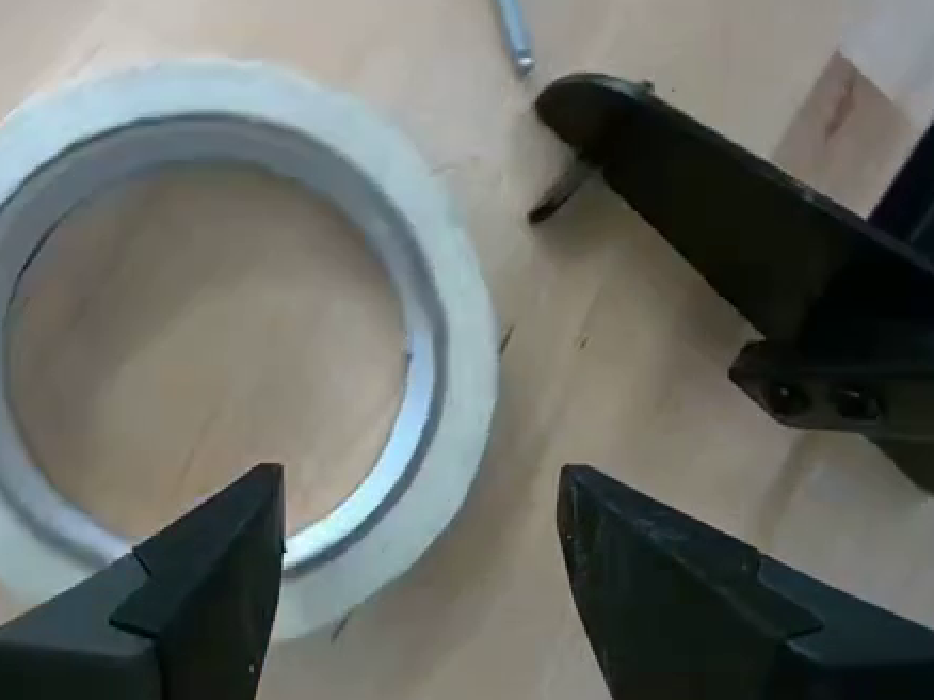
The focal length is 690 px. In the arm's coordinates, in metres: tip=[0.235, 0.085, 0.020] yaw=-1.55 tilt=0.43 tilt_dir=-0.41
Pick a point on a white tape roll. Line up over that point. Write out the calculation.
White tape roll: pixel (197, 353)
Going straight down, the gripper lands at: (398, 482)
Offset right in the image ≈ -0.037 m
Offset up in the image ≈ 0.025 m
Image right, in the arm's axes = (cos(yaw), sin(yaw)) = (cos(-1.55), sin(-1.55)) = (0.021, -1.000)
Image up, in the arm's axes = (-sin(yaw), cos(yaw)) = (1.000, 0.021)
Move = offset right × image right + offset up × image up = -0.037 × (0.021, -1.000) + 0.025 × (1.000, 0.021) = (0.024, 0.038) m
Goal = tip + move = (0.235, 0.085) + (0.024, 0.038) = (0.259, 0.123) m
Length of the move = √(0.024² + 0.038²) = 0.045 m
Lined up already (within 0.02 m)? 0.045 ≥ 0.02, so no
